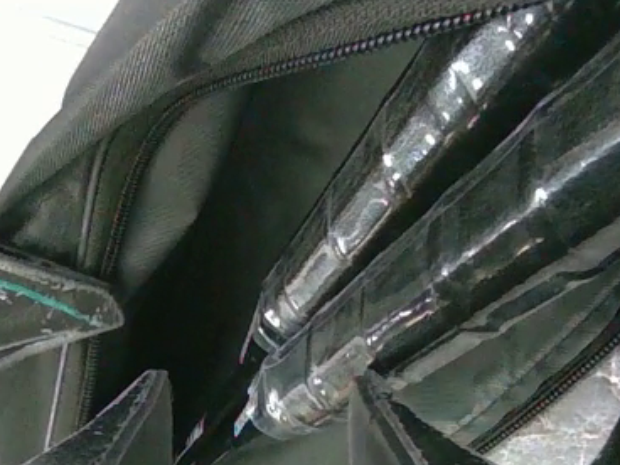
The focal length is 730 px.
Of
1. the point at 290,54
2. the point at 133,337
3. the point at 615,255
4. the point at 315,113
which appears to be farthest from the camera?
the point at 133,337

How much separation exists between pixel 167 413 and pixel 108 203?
0.077 m

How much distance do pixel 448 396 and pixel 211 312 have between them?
0.101m

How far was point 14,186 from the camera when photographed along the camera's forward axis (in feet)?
0.601

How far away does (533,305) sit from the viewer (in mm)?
140

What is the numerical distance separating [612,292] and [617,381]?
1.9 centimetres

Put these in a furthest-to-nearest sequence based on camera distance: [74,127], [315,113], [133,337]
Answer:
1. [133,337]
2. [315,113]
3. [74,127]

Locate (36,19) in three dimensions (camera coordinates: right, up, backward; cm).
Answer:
(-31.7, 24.5, -84.9)

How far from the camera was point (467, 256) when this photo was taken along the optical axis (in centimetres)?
13.4

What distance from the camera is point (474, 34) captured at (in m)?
0.130

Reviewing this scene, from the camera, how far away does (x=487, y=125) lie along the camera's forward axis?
0.136m

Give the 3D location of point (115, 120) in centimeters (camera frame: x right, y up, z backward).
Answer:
(-4.4, 2.5, -16.7)

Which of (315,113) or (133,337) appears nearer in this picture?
(315,113)

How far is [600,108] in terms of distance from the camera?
115 millimetres

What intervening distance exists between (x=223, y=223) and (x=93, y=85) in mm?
69

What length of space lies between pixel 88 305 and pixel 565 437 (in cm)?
12.8

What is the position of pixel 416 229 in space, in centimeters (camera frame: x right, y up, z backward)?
(2.1, 0.0, -14.8)

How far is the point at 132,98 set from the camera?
0.530ft

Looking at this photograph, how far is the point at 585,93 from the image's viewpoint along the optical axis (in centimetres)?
11.9

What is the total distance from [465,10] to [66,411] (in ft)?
0.552

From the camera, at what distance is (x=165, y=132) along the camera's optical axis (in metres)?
0.181

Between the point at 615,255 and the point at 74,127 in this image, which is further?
the point at 74,127
